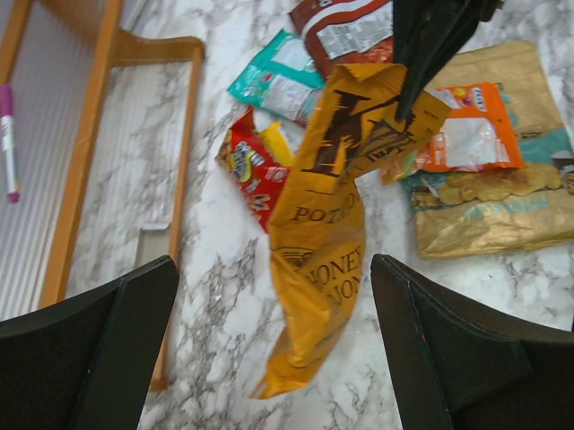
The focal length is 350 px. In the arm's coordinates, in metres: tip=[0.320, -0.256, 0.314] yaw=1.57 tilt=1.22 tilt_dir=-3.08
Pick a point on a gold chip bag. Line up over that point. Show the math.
Gold chip bag: pixel (353, 134)
Where the gripper would land: (305, 297)
Offset right in the image ≈ 0.040 m
Offset up in the image ≈ 0.094 m
Image right, in the arm's axes = (cos(yaw), sin(yaw)) = (cos(1.57), sin(1.57)) = (0.001, 1.000)
Image up, in the arm's axes = (-sin(yaw), cos(yaw)) = (-1.000, 0.001)
Move = offset right × image right + offset up × image up = 0.040 × (0.001, 1.000) + 0.094 × (-1.000, 0.001) = (-0.094, 0.040) m
Target = tip + move = (0.320, -0.256) + (-0.094, 0.040) = (0.226, -0.216) m
Length of the move = √((-0.094)² + 0.040²) = 0.102 m
Lined up before the move (within 0.02 m)? 0.102 ≥ 0.02, so no
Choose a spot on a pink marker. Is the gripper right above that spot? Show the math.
Pink marker: pixel (6, 107)
Where the gripper would land: (305, 297)
Offset right in the image ≈ -0.319 m
Offset up in the image ≈ 0.207 m
Image right, in the arm's axes = (cos(yaw), sin(yaw)) = (cos(1.57), sin(1.57)) = (0.001, 1.000)
Image up, in the arm's axes = (-sin(yaw), cos(yaw)) = (-1.000, 0.001)
Move = offset right × image right + offset up × image up = -0.319 × (0.001, 1.000) + 0.207 × (-1.000, 0.001) = (-0.207, -0.319) m
Target = tip + move = (0.320, -0.256) + (-0.207, -0.319) = (0.113, -0.575) m
Length of the move = √((-0.207)² + (-0.319)²) = 0.380 m
Lined up (within 0.02 m)? 0.380 ≥ 0.02, so no
